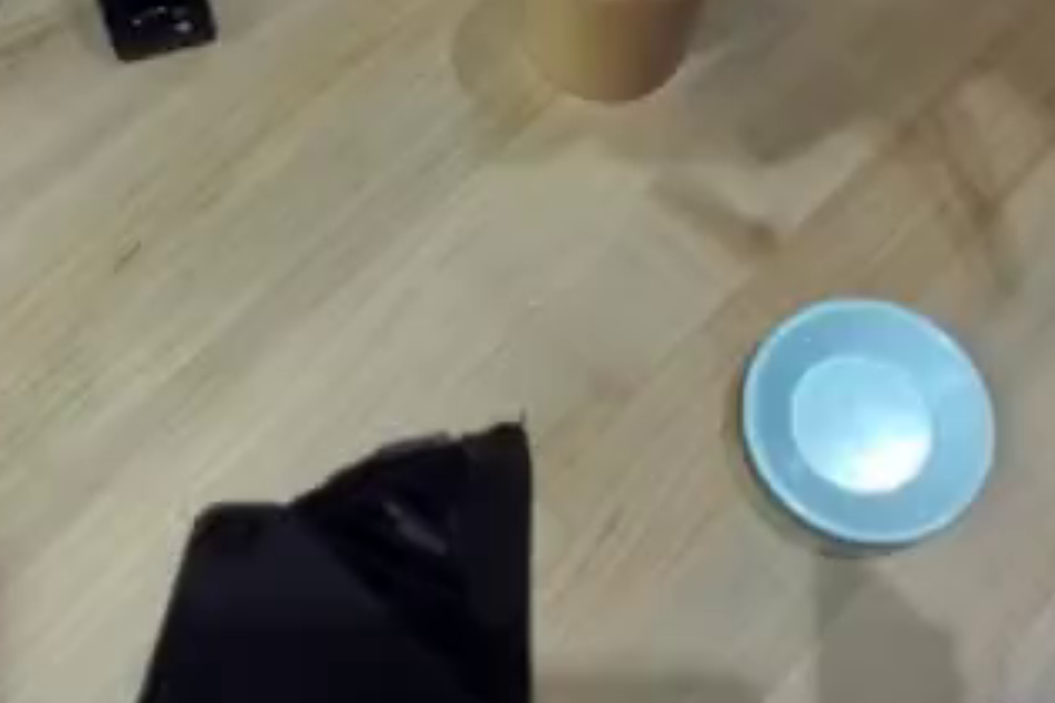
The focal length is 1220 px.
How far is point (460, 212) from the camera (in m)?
0.404
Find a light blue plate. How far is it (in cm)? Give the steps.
Pixel: (865, 393)
Edges: (745, 421), (993, 421)
Size in the image = 993 - 745 = 248 px
Real size ~ 7.9 cm
Distance from the camera = focal length * real size / size in the image = 1220 * 7.9 / 248 = 38.9 cm
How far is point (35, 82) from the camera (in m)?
0.407
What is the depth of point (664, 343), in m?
0.394
